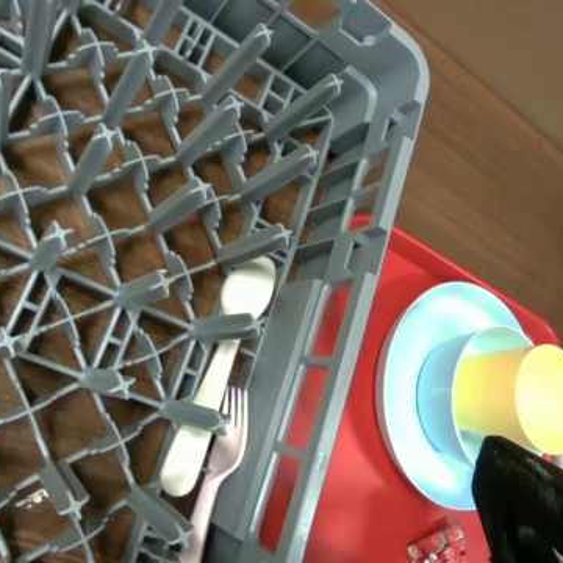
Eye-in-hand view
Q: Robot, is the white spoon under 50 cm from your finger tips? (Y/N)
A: Y
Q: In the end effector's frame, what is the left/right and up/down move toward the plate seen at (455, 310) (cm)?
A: 19 cm right / 14 cm down
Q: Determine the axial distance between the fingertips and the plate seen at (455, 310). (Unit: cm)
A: Around 31 cm
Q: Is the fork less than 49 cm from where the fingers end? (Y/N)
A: Y
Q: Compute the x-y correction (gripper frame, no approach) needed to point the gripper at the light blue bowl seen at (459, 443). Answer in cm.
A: 17 cm right / 20 cm down
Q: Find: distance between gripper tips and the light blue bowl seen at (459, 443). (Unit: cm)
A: Around 34 cm
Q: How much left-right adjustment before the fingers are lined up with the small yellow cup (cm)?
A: 19 cm right
